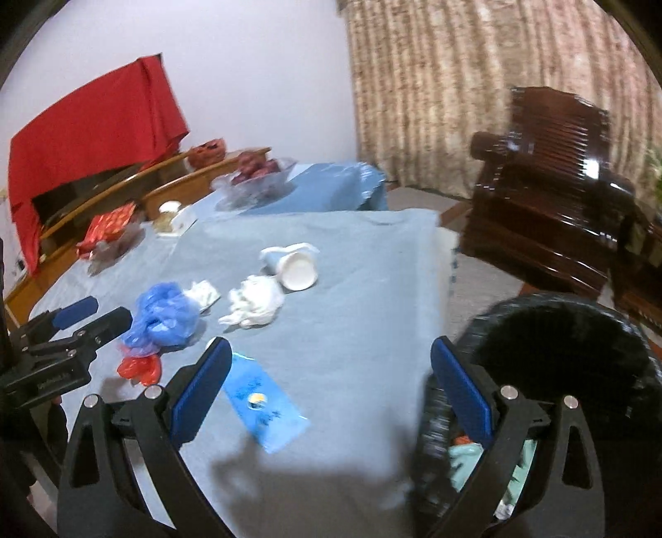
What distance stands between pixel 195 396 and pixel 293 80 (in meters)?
2.271

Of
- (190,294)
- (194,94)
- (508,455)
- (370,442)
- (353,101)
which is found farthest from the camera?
(353,101)

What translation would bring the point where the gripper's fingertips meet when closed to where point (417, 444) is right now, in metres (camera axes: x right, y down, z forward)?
(0.059, 0.085, 0.011)

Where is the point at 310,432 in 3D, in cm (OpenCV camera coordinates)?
(-1.8, 13.3, 17.9)

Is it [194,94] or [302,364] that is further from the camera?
[194,94]

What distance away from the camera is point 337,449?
0.163m

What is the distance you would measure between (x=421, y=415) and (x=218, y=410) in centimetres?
18.3

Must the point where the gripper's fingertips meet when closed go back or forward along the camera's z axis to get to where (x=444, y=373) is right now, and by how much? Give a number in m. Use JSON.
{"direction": "back", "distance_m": 0.039}

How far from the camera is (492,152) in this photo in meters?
0.859

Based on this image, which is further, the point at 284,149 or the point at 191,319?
the point at 284,149

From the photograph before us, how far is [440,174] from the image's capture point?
1882 millimetres

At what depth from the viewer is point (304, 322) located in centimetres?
28.7

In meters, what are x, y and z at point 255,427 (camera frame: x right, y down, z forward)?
(-0.067, 0.137, 0.185)

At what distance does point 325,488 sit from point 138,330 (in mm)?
258

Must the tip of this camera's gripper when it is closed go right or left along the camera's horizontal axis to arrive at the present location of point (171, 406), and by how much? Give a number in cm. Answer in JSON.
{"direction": "left", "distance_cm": 5.1}

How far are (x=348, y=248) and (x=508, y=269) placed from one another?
106.5cm

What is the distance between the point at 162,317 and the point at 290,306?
16.1cm

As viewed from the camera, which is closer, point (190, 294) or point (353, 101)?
point (190, 294)

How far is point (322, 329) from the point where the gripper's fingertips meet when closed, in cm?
15.0

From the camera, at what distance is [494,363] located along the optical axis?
22.9 centimetres

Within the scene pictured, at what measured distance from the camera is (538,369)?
23.7 cm

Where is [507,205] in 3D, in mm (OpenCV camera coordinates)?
(775, -291, 896)

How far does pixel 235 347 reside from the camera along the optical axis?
0.266m

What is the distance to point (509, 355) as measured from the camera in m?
0.233

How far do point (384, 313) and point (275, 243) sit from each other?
0.261 m

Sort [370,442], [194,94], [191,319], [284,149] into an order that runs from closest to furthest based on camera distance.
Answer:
[370,442]
[191,319]
[194,94]
[284,149]

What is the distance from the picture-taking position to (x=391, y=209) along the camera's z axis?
1.778 meters
